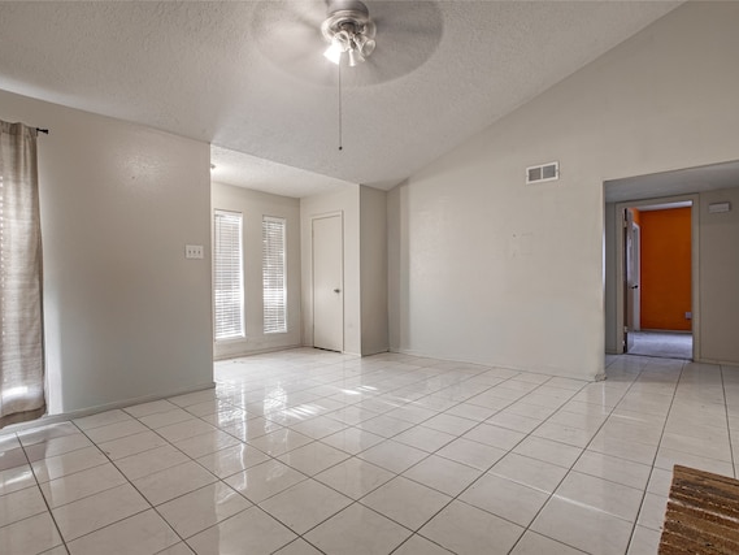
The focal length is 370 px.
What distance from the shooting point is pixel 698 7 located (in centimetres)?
377

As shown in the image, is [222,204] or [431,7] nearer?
[431,7]

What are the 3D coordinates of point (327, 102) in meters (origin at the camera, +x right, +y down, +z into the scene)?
(-0.44, -1.83, 3.86)

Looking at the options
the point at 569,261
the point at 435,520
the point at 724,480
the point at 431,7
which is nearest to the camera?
the point at 435,520

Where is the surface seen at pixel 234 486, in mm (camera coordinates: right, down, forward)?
(-781, 1203, 2110)

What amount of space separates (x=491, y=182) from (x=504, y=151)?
414 millimetres

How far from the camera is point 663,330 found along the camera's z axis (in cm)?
837

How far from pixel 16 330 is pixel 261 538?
8.49 feet

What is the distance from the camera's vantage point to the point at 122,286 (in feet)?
11.2

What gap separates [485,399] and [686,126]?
339 centimetres

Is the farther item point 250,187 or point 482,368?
point 250,187

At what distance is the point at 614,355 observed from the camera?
586 centimetres

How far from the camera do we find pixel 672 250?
8291 millimetres

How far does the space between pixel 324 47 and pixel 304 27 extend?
0.85ft

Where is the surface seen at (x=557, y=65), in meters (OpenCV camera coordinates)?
(2.07, -2.34, 4.20)

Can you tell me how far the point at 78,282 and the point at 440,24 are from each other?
3849 mm

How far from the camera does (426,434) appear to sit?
2.85 m

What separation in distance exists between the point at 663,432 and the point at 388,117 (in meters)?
3.91

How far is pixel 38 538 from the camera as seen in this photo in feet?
5.45

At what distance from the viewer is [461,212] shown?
531 cm

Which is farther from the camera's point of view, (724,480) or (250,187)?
(250,187)

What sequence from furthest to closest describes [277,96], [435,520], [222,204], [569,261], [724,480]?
[222,204] → [569,261] → [277,96] → [724,480] → [435,520]

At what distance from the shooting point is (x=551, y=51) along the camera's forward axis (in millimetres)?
3904
